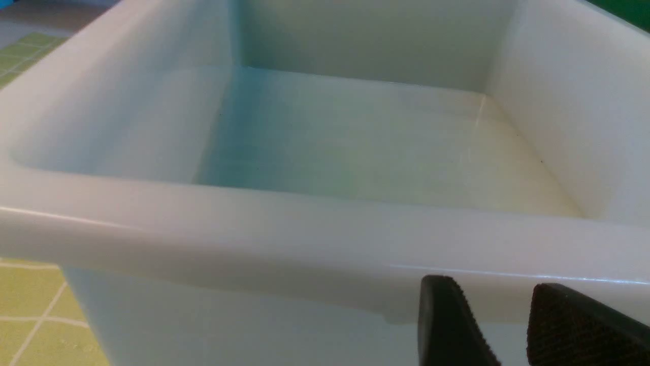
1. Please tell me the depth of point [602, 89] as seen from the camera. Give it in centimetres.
38.2 cm
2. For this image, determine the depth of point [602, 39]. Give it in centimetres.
38.7 cm
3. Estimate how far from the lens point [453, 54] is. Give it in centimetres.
56.6 cm
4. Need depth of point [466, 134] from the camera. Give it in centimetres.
50.6 cm
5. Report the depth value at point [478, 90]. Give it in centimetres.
59.5 cm
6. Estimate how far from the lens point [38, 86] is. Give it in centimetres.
17.3 cm
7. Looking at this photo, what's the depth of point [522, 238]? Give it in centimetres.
13.4 cm
